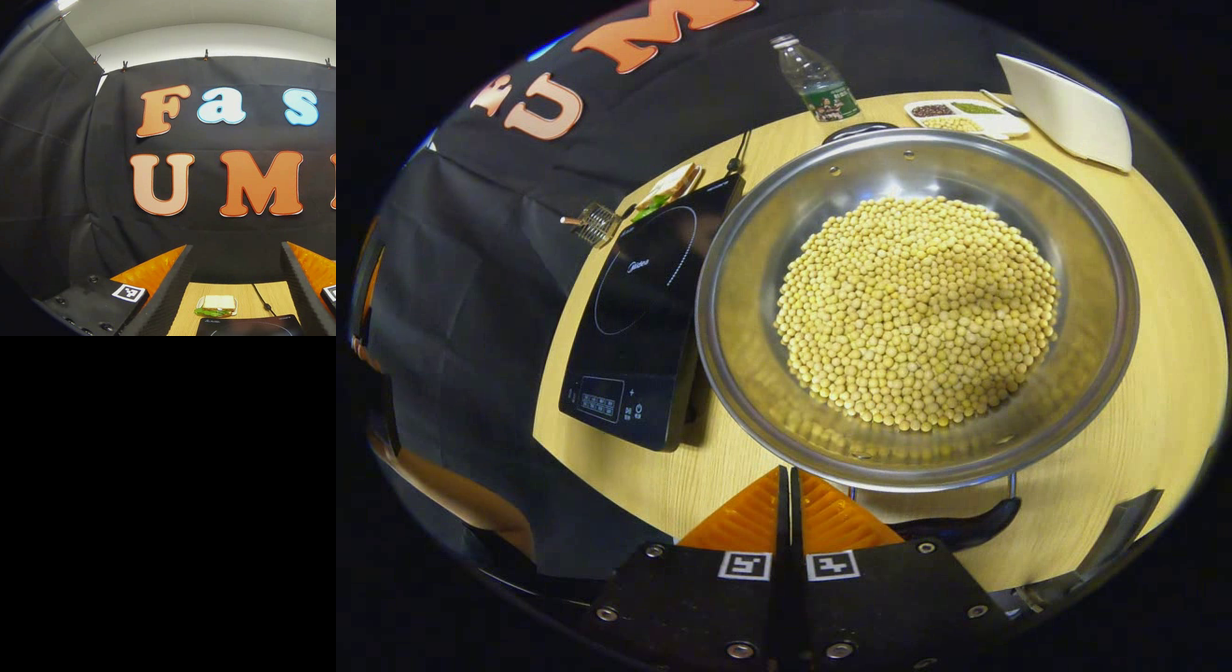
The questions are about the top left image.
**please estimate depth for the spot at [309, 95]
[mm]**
~621 mm

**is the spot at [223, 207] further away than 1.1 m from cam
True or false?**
False

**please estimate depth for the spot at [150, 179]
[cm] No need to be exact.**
~79 cm

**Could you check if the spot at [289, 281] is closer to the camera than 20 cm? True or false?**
True

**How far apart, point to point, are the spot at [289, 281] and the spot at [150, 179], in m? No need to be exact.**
~0.73 m

